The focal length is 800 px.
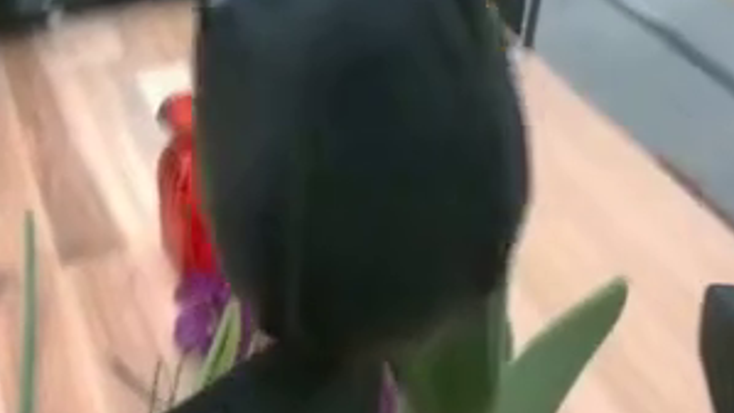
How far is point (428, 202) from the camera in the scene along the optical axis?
0.082 metres

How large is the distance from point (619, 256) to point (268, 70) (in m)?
0.402

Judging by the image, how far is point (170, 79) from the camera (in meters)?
0.643

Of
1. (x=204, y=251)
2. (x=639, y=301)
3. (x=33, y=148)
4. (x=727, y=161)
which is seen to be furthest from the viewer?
(x=727, y=161)

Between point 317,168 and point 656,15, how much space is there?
8.522ft

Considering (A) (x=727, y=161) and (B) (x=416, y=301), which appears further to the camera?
(A) (x=727, y=161)

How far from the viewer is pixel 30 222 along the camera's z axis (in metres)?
0.527

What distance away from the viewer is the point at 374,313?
84 millimetres

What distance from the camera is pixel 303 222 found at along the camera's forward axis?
80 mm

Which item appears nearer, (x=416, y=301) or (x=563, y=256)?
(x=416, y=301)

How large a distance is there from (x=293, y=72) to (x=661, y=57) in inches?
93.83

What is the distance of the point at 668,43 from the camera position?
7.576ft

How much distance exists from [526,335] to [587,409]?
50 millimetres

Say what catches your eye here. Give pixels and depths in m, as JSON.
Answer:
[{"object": "dark tulip", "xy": [357, 136], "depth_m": 0.079}]

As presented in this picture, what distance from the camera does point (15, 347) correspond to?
1.505 ft

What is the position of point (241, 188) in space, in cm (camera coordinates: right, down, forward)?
(-1.2, -0.2, 8.3)

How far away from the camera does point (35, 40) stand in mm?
678

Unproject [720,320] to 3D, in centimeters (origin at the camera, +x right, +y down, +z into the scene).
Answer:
(4.4, 1.4, 9.6)
